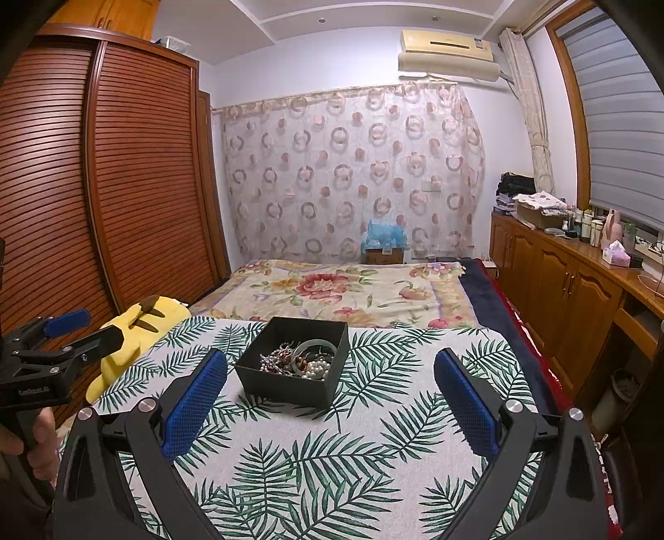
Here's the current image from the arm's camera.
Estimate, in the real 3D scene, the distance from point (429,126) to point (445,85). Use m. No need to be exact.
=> 0.4 meters
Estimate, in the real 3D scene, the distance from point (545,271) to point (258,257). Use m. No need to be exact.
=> 2.4 meters
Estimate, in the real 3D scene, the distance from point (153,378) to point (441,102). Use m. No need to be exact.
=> 2.4 meters
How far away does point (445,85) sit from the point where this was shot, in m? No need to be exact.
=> 1.5 meters
